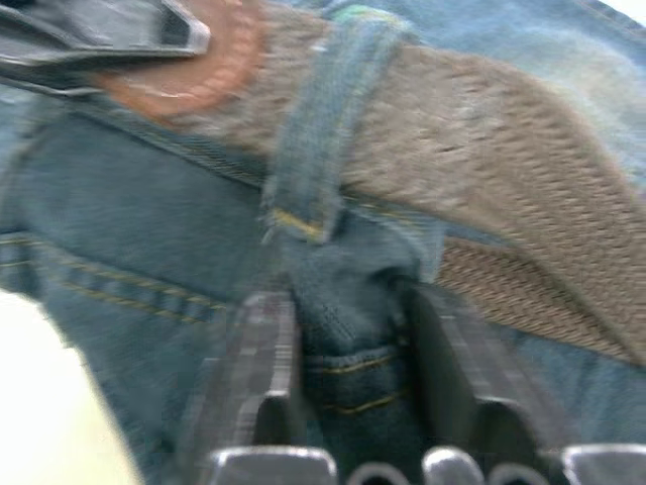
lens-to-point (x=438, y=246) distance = 9.4 cm
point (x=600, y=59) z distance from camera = 22.4 cm
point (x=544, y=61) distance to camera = 22.1 cm
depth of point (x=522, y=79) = 9.2 cm
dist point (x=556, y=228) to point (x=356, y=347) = 5.9 cm
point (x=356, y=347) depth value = 8.1 cm
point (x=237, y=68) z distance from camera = 8.3 cm
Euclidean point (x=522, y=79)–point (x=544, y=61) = 16.4 cm
